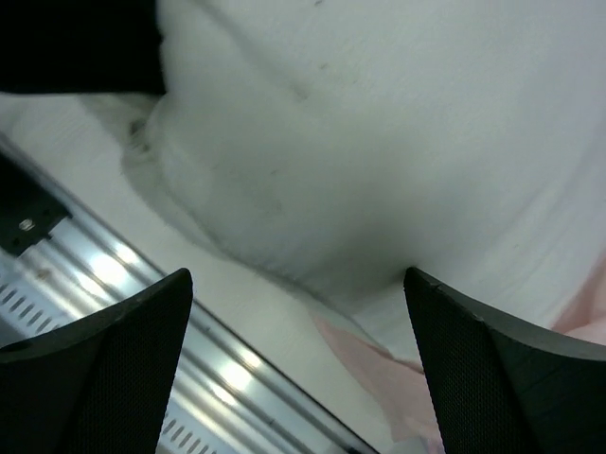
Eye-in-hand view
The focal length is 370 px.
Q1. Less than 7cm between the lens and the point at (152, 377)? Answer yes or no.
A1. No

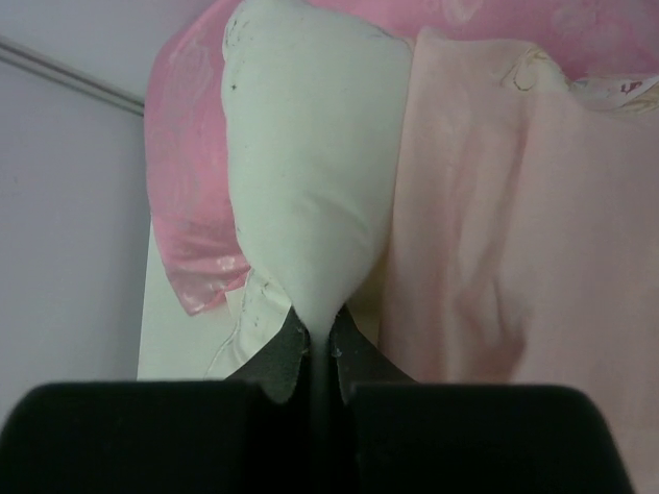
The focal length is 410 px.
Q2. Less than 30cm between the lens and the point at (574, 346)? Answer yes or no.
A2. Yes

